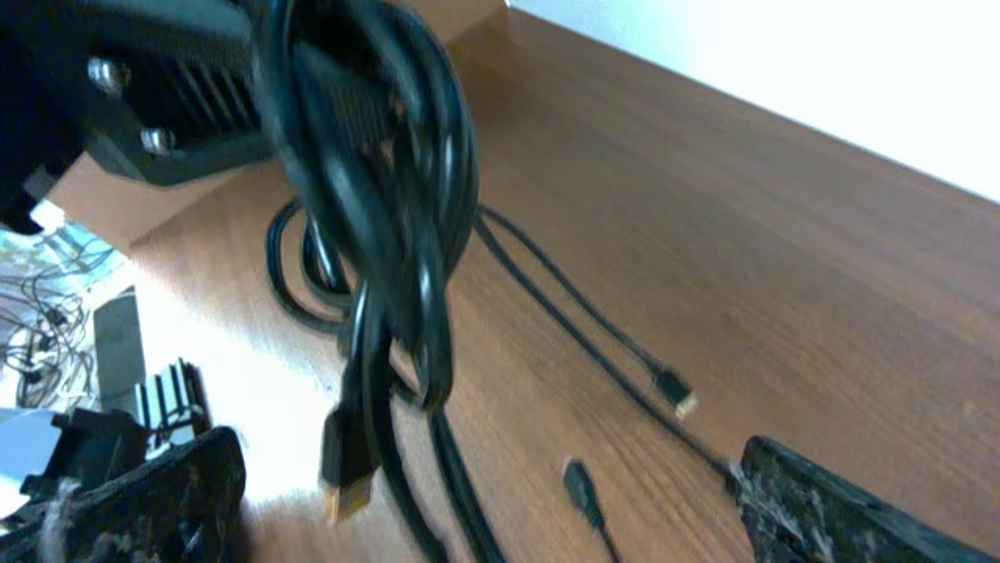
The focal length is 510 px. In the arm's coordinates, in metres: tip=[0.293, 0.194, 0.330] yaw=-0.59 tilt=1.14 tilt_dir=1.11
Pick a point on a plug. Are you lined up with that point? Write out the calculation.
Plug: at (349, 463)
Where the gripper would land if it went straight down: below the image
Error right in the image ≈ -0.039 m
Error up in the image ≈ 0.009 m
Image right, in the arm's axes = (cos(yaw), sin(yaw)) = (cos(-0.59), sin(-0.59)) = (0.831, -0.556)
Image up, in the arm's axes = (-sin(yaw), cos(yaw)) = (0.556, 0.831)
Move = error right × image right + error up × image up = -0.039 × (0.831, -0.556) + 0.009 × (0.556, 0.831) = (-0.027, 0.029) m
Target = tip + move = (0.293, 0.194) + (-0.027, 0.029) = (0.266, 0.223) m
Distance to move = √((-0.027)² + 0.029²) = 0.040 m
Lined up (within 0.02 m)? 0.040 ≥ 0.02, so no
